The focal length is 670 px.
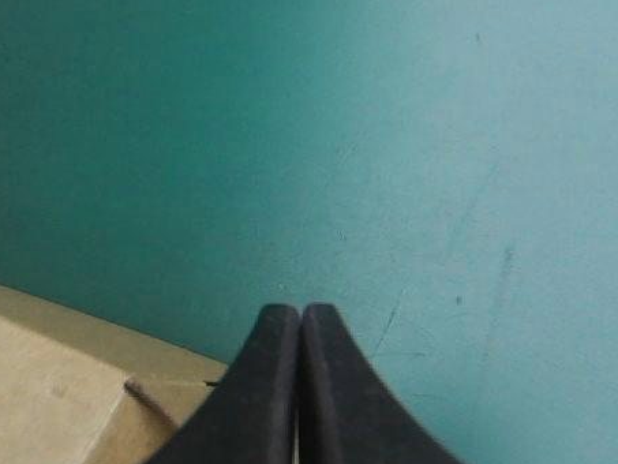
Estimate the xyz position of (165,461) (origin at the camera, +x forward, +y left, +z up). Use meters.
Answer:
(0.074, 0.015, -0.024)

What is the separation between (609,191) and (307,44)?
20.5 cm

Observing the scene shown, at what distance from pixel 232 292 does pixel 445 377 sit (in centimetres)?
13.1

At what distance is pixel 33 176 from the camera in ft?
1.486

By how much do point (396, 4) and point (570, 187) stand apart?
16.2 centimetres

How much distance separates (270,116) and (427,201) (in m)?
0.115

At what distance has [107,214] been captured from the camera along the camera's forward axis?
436mm

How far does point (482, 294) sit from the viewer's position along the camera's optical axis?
0.382 m

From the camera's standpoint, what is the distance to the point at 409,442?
80 millimetres

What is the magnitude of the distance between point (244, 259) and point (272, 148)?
0.074 m

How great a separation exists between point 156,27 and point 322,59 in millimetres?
124

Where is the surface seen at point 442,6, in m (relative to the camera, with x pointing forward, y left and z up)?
(0.431, -0.087, 0.146)

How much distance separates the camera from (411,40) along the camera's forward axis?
42.9cm

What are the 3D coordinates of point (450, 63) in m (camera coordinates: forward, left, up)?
(0.420, -0.089, 0.106)

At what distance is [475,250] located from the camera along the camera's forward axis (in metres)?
0.389

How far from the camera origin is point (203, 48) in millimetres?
454

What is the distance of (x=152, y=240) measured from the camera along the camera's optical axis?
426 millimetres

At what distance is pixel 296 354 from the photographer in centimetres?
10.1
